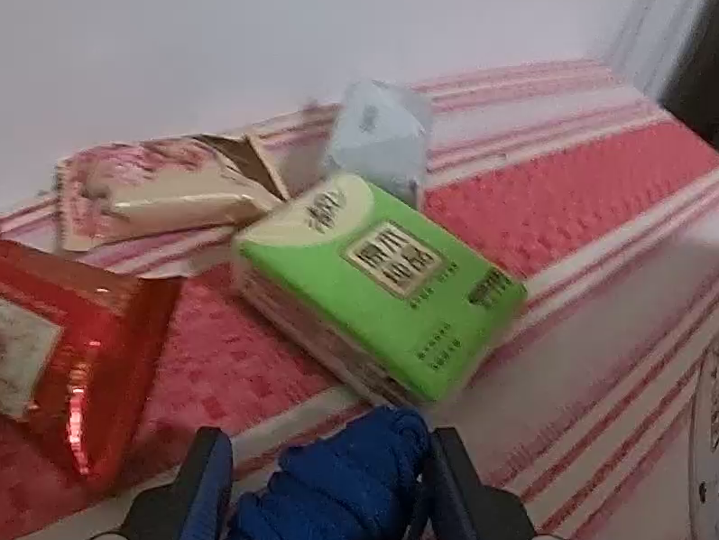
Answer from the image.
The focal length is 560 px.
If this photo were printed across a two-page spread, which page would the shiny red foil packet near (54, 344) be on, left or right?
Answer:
left
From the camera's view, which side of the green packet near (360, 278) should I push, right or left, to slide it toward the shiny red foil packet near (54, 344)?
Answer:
right
